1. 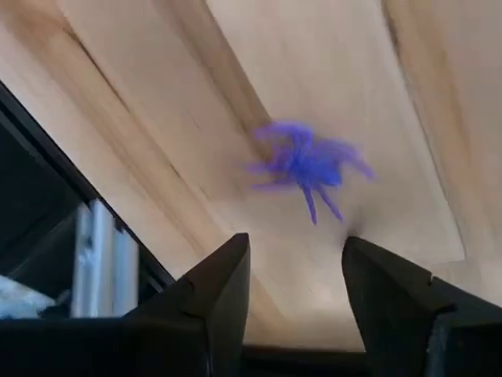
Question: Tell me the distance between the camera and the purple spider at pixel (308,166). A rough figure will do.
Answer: That's 92 mm.

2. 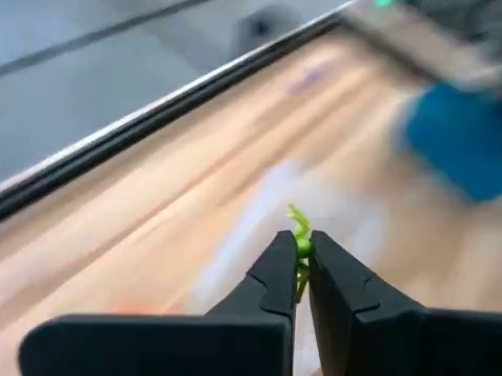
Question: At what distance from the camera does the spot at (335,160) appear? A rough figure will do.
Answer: It's roughly 484 mm from the lens.

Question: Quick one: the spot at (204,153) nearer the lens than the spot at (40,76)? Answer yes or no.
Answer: Yes.

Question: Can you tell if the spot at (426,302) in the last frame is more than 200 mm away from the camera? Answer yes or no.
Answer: Yes.

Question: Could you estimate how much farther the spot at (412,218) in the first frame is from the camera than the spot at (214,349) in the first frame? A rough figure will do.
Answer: Something like 26 mm.

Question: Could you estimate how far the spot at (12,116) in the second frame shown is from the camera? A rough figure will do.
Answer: 1487 mm, roughly.

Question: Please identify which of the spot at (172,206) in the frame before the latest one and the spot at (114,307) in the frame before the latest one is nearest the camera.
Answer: The spot at (172,206) in the frame before the latest one is nearer.

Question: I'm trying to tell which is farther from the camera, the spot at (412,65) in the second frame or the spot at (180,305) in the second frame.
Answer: The spot at (412,65) in the second frame, I'd say.

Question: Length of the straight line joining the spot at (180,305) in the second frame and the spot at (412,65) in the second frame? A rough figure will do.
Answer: About 603 mm apart.

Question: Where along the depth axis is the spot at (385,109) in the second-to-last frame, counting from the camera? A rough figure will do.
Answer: Roughly 74 mm.

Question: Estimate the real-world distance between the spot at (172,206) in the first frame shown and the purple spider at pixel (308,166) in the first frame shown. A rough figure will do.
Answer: Somewhere around 61 mm.

